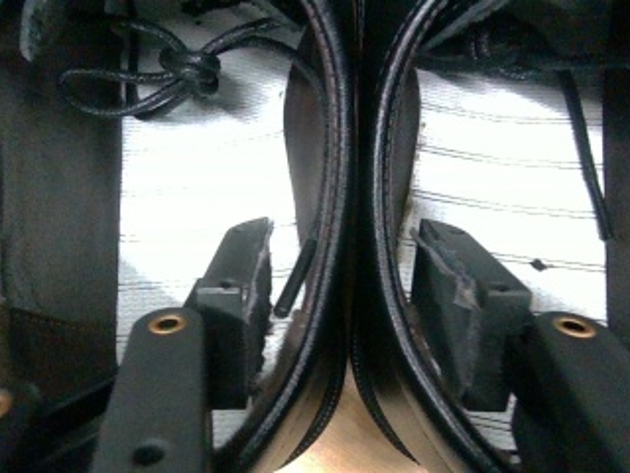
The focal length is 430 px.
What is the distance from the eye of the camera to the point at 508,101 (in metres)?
0.173

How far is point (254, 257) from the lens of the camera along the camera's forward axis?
0.085m

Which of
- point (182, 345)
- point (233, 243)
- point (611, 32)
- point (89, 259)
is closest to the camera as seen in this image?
point (182, 345)

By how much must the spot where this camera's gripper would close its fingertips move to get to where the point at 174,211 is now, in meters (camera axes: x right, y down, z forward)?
(-0.061, -0.018, 0.057)

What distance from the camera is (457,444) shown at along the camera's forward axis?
0.066m

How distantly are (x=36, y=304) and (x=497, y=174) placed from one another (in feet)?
0.534

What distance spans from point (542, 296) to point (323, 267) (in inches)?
4.53

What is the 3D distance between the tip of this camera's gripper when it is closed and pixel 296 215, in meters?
0.058

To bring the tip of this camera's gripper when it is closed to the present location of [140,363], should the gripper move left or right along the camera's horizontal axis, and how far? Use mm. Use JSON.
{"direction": "left", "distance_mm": 30}

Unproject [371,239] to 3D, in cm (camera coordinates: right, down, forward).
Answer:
(1.1, 0.1, 8.1)

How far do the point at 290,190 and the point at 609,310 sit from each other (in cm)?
12.3

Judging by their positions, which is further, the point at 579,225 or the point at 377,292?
the point at 579,225

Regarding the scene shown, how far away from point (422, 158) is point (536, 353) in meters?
0.113

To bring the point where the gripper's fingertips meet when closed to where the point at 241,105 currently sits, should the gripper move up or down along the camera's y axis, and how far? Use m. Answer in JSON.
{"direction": "up", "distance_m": 0.062}

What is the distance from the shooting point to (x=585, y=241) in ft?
0.536

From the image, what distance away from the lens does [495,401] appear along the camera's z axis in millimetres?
79

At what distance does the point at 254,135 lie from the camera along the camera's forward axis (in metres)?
0.173

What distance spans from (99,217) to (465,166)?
5.59 inches

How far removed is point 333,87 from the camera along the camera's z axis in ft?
0.276

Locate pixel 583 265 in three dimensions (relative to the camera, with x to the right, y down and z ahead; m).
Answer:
(0.100, 0.011, 0.161)

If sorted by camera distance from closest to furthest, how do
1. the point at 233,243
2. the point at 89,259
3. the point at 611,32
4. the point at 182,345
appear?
the point at 182,345 < the point at 233,243 < the point at 89,259 < the point at 611,32

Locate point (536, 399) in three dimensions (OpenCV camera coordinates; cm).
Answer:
(3.5, 2.6, 6.8)

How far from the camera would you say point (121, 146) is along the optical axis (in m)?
0.171

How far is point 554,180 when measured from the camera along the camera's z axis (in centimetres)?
16.8

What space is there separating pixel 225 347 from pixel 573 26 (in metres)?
0.183

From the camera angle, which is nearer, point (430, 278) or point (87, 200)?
point (430, 278)
